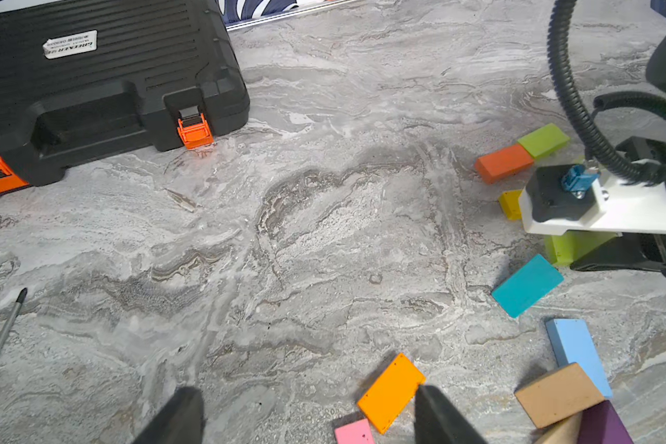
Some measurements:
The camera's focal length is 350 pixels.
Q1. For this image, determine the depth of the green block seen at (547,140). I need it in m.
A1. 0.430 meters

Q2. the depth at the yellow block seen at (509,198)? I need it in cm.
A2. 39.2 centimeters

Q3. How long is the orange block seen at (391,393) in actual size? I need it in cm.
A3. 5.8 centimeters

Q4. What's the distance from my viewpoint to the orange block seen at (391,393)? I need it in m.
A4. 0.297 meters

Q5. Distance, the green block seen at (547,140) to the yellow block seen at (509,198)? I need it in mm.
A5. 104 millimeters

